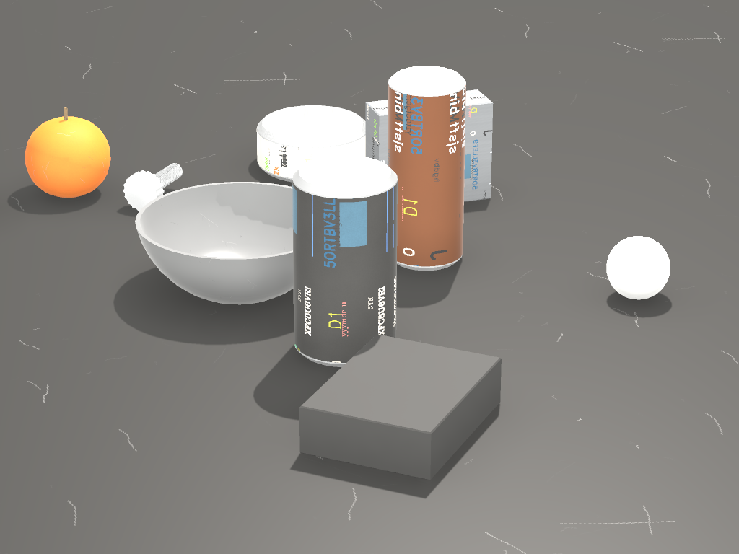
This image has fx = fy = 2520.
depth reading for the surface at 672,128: 2.01 metres.
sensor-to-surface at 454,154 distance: 1.71 metres.
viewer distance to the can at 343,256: 1.57 metres.
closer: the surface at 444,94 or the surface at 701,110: The surface at 444,94.
